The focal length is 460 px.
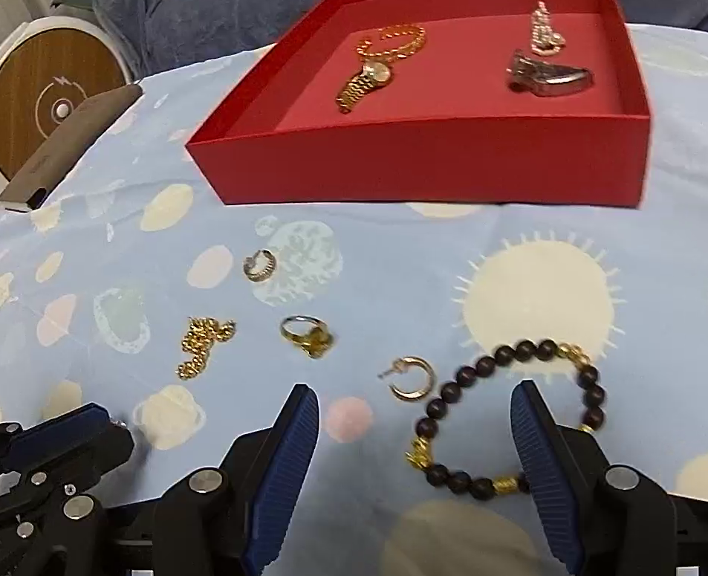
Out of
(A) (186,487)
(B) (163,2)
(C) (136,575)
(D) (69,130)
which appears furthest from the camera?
(B) (163,2)

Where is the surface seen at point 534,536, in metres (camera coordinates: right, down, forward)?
(0.054, 0.080, 0.121)

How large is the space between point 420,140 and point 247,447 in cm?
14.6

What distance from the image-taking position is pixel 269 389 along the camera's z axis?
0.622ft

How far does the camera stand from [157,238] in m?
0.286

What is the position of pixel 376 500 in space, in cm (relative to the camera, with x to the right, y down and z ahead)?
(0.6, 7.4, 14.7)

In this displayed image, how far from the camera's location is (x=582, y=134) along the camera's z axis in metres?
0.156

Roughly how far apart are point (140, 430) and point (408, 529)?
13.7cm

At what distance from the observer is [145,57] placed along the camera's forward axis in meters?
1.064

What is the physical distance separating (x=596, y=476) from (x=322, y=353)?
13.2 cm

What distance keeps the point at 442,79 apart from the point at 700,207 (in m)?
0.193

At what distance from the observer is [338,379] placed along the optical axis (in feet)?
0.596

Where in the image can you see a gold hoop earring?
(412, 378)

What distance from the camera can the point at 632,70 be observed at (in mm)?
170

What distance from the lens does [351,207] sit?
9.32 inches

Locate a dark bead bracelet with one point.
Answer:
[486,366]

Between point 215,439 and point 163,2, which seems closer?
point 215,439

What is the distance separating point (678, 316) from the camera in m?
0.144

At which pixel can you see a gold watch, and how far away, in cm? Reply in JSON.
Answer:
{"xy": [371, 76], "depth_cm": 30.0}

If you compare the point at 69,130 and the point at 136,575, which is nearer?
the point at 136,575
